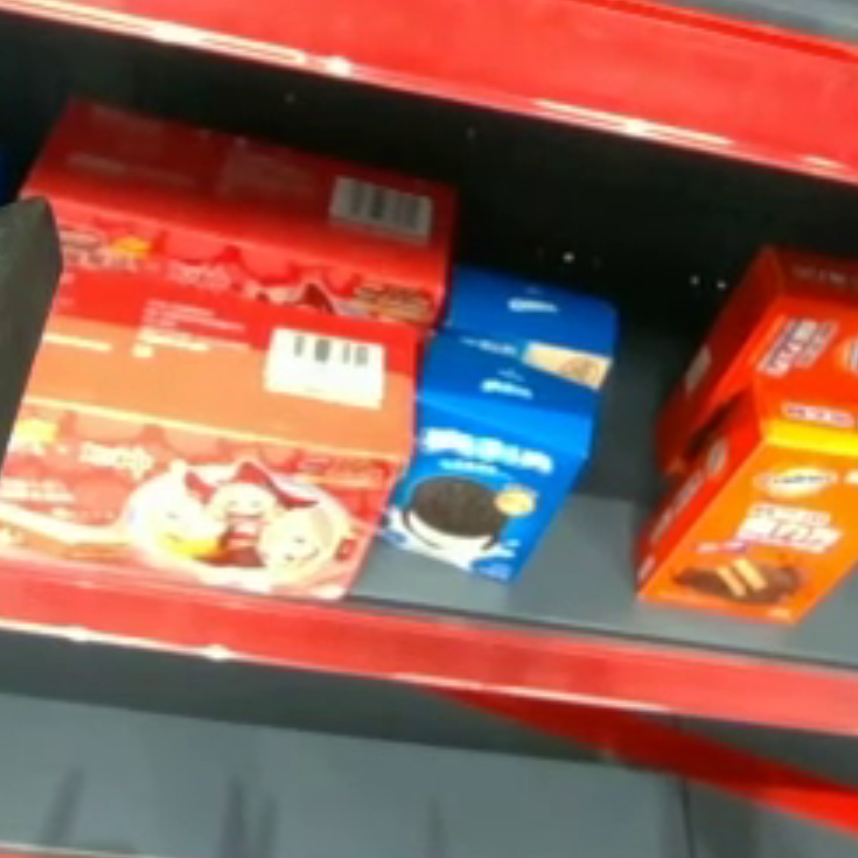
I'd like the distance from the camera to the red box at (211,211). Roughly 0.636 metres.
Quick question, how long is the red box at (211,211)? About 0.232 metres, I think.
